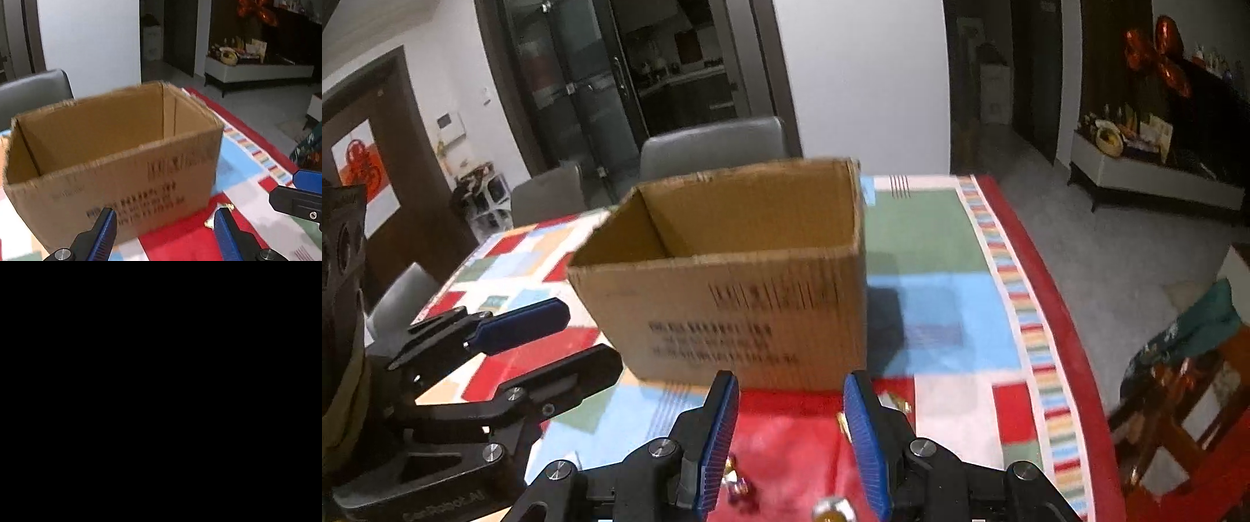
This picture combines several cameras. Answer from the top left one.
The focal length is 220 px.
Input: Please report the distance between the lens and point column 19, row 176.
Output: Depth: 20.7 centimetres.
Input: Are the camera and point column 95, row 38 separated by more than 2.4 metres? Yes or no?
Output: No.
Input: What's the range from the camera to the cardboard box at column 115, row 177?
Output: That's 19.6 centimetres.
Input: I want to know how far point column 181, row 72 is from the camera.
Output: 309.0 centimetres or so.
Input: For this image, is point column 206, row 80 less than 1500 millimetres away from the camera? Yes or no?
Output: No.
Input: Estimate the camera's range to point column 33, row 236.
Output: Roughly 26.5 centimetres.
